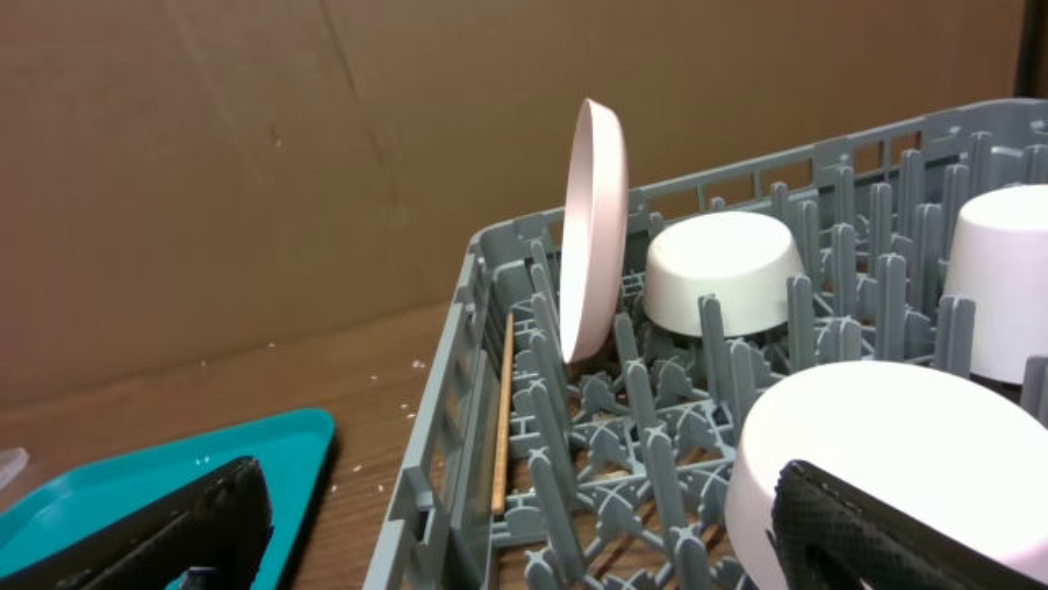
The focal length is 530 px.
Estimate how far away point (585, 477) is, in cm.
32.4
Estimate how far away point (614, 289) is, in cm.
30.9
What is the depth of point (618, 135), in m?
0.311
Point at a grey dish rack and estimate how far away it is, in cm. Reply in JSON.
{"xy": [886, 212], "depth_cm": 41.6}
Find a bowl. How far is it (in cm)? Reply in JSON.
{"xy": [722, 254], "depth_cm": 35.6}
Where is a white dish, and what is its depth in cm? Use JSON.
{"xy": [999, 254], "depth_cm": 25.5}
